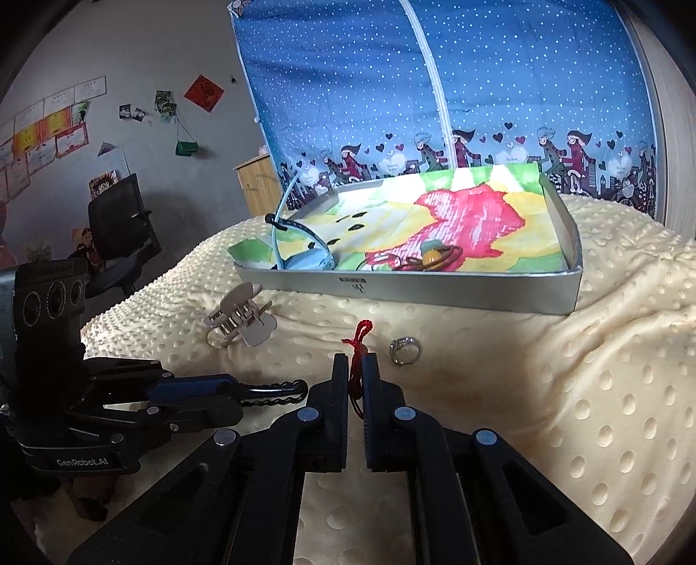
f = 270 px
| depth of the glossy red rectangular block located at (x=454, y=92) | Can't see any glossy red rectangular block. |
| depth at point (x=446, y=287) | 16.9 centimeters. |
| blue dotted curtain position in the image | (x=435, y=87) |
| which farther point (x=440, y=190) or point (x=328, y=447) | Point (x=440, y=190). |
